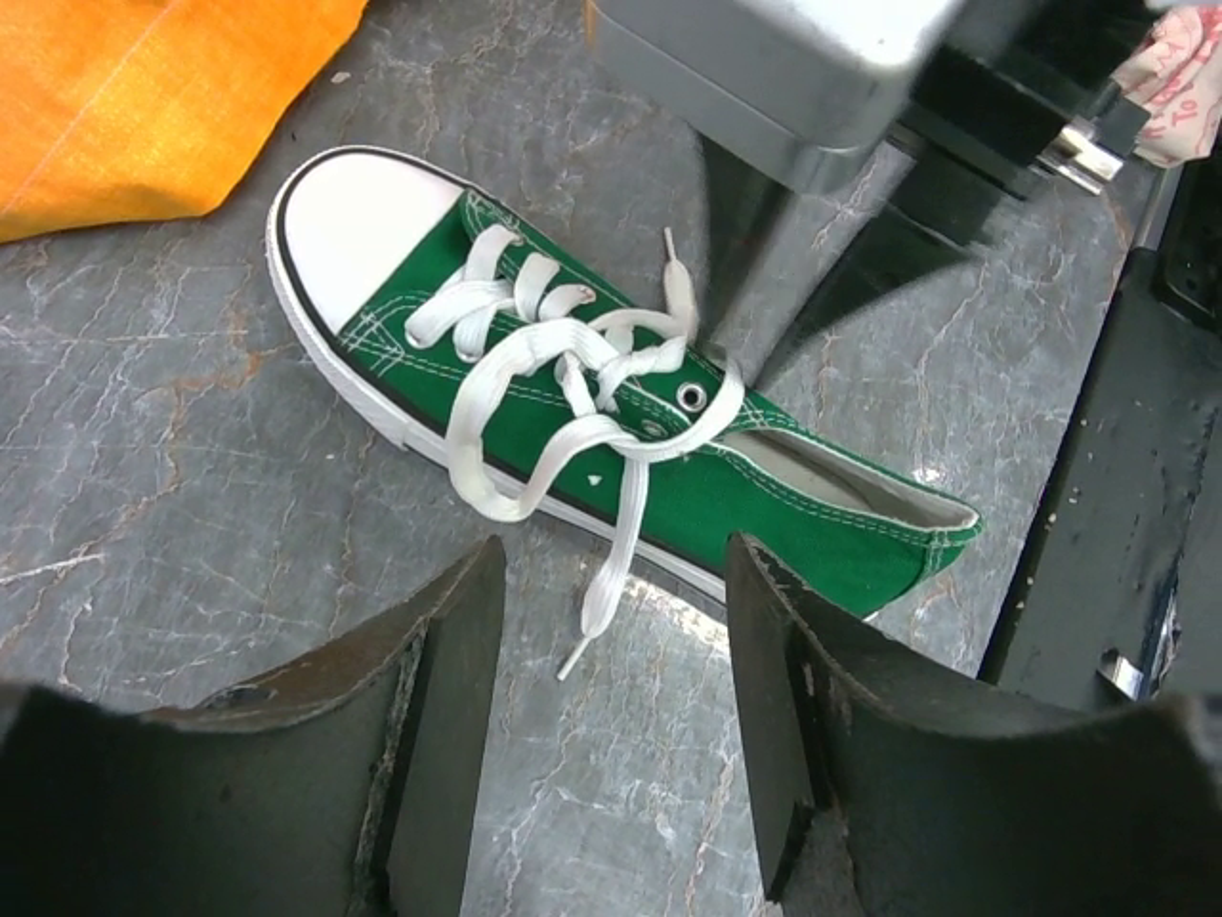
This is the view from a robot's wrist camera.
Prompt: Assuming the axes x right, y down, z forward, what is the location of the green canvas sneaker in inches relative to the camera?
Response: (-2.6, -2.7, 9.8)

